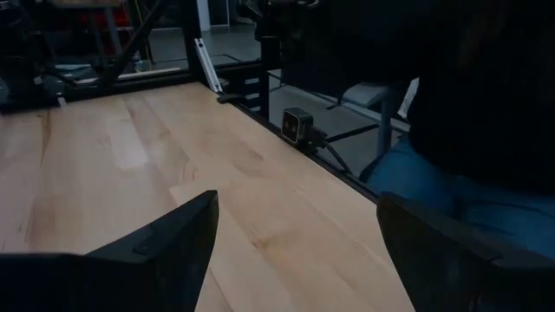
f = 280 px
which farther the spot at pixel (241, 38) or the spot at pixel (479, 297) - the spot at pixel (241, 38)
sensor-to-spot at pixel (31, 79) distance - 564 mm
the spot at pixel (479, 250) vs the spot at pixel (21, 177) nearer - the spot at pixel (479, 250)
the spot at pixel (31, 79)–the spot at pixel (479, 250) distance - 764 mm
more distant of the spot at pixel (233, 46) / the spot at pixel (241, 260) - the spot at pixel (233, 46)
